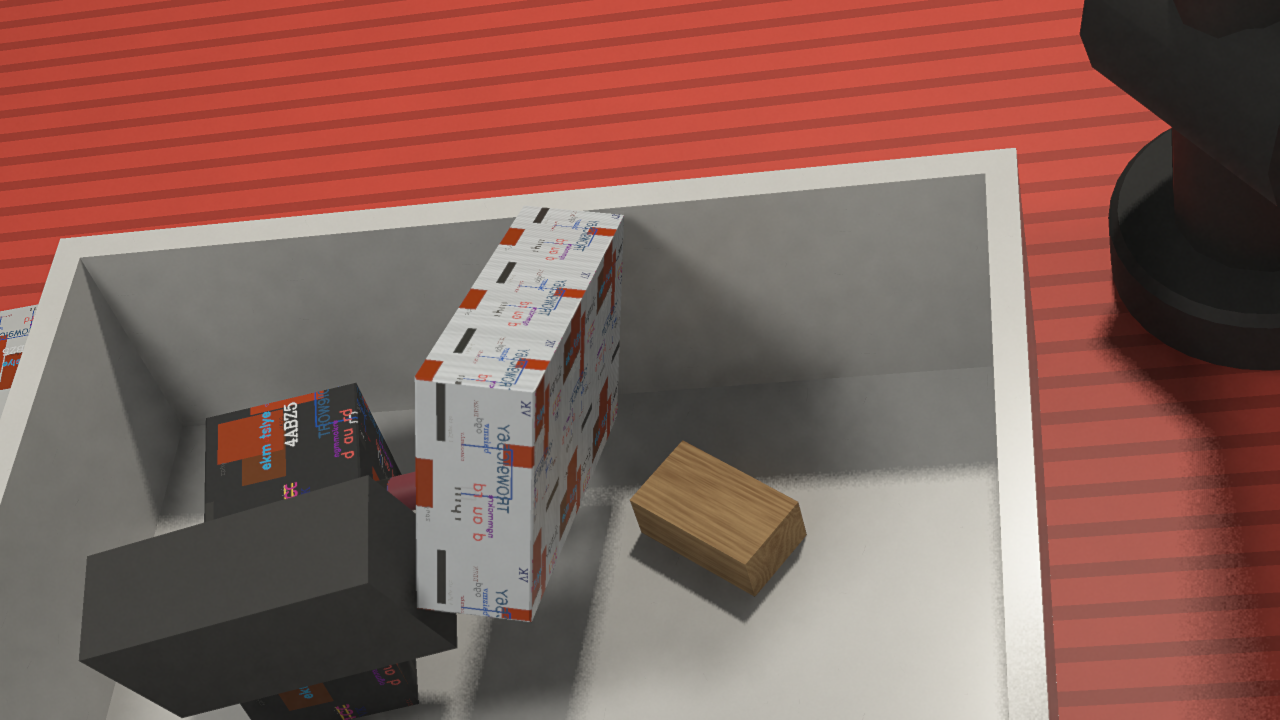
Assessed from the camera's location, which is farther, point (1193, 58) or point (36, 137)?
point (36, 137)

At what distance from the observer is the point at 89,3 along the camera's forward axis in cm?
119.6

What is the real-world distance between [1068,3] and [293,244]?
1.342 ft

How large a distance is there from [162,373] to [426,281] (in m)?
0.14

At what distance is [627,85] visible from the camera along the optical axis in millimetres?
1058

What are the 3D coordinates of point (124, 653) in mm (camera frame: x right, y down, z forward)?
(-180, 102, 733)

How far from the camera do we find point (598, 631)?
849 mm

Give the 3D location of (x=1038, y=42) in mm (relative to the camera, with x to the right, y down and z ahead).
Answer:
(193, -153, 1016)

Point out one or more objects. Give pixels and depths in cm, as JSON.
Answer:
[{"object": "block", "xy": [262, 601], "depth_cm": 71.4}]

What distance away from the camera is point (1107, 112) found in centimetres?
97.7

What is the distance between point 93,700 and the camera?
862 mm

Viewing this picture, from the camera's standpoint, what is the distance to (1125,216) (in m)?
0.89

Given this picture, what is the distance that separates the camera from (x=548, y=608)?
861 mm

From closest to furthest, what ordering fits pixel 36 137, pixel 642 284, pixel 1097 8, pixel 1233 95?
pixel 1233 95 < pixel 1097 8 < pixel 642 284 < pixel 36 137

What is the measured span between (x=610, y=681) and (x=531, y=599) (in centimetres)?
12.6

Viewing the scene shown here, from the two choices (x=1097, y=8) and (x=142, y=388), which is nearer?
(x=1097, y=8)

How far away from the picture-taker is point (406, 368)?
0.92m

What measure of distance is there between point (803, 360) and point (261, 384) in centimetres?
24.3
